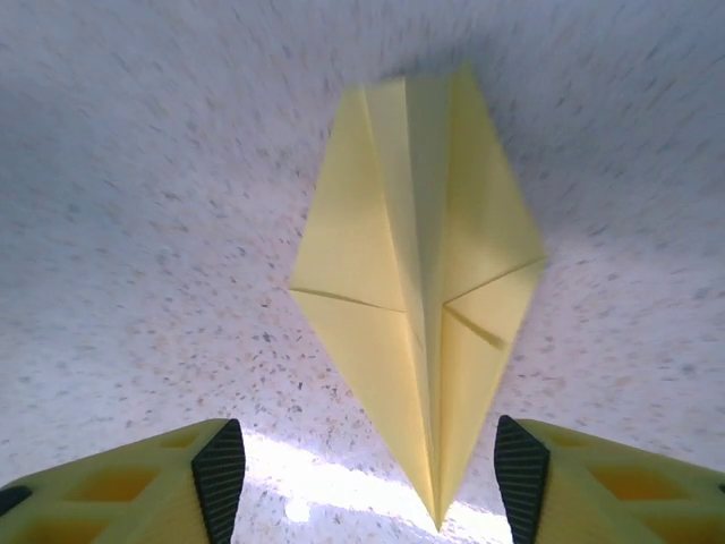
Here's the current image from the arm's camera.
Give the 3D distance separating the spot at pixel (485, 319) and the paper plane seen at (419, 307). Report lengths in inches.
Answer: roughly 1.2 inches
Camera distance of the paper plane seen at (419, 307), in inches?
Answer: About 7.1 inches.
what is distance of the spot at pixel (648, 85) to the camera
Report lengths in inches.
Answer: Approximately 7.3 inches.
how much behind the spot at pixel (95, 490) is the spot at pixel (295, 280)
Report lengths in inches.
Answer: The spot at pixel (295, 280) sits 6.0 inches further back.
Please tell me the depth of the spot at pixel (188, 90) as seen from the camera. Report lengths in inches.
Answer: Around 9.2 inches.
Where along the depth axis is the spot at pixel (485, 319), counting from the camera, in inches?
Answer: It's 7.4 inches away.
